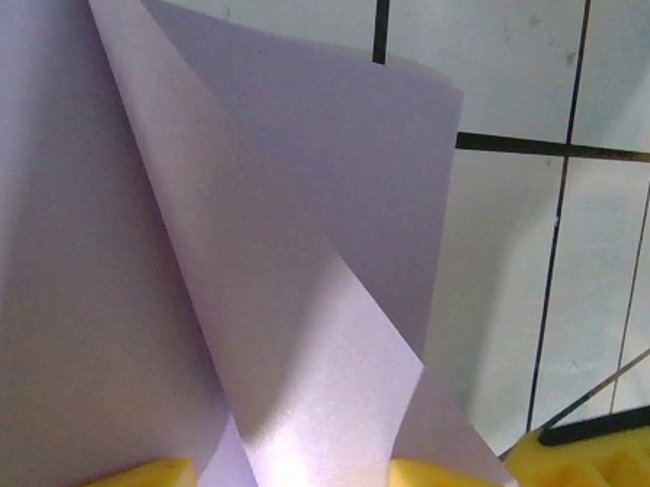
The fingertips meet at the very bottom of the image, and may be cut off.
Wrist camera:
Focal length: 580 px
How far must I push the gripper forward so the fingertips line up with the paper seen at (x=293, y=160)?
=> About 29 millimetres
